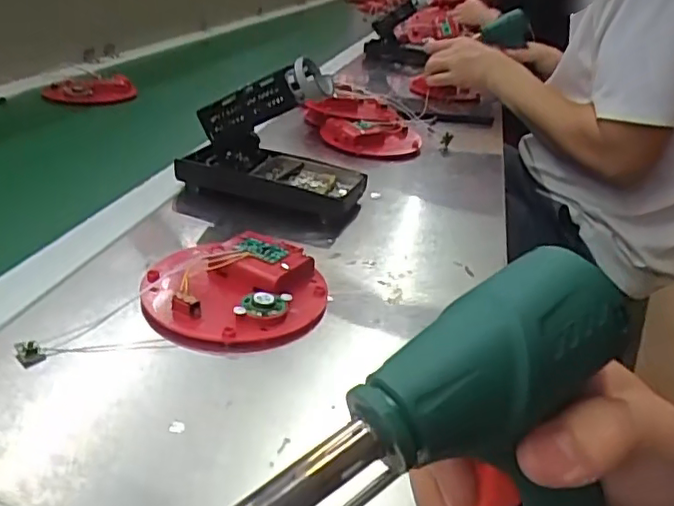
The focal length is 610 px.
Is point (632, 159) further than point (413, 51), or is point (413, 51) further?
point (413, 51)

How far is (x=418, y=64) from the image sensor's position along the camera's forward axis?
1243mm

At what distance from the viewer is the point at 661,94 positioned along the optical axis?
0.754 metres

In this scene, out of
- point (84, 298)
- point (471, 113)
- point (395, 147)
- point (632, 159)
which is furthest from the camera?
point (471, 113)

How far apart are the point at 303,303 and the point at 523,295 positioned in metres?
0.236

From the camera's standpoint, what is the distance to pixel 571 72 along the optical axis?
870mm

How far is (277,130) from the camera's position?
2.495ft

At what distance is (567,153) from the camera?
95.7 centimetres

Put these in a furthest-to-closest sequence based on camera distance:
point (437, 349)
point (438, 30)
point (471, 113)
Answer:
1. point (438, 30)
2. point (471, 113)
3. point (437, 349)

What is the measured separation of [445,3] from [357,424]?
2167mm

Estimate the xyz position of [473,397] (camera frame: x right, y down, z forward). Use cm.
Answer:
(3.7, 4.0, 16.7)

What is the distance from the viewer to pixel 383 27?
128.6cm

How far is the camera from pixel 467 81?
3.252 feet

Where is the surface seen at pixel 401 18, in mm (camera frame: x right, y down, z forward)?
(132, -480, 1242)

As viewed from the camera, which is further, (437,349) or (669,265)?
(669,265)

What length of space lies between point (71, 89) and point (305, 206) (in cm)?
50.6

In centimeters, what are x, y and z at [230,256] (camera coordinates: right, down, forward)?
(-7.4, 0.2, 41.9)

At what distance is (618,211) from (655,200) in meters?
0.051

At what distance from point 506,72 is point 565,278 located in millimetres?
860

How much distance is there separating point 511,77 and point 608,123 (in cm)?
22.5

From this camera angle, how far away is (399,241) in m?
0.525

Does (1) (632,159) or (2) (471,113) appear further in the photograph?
(2) (471,113)

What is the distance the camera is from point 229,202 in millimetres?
564
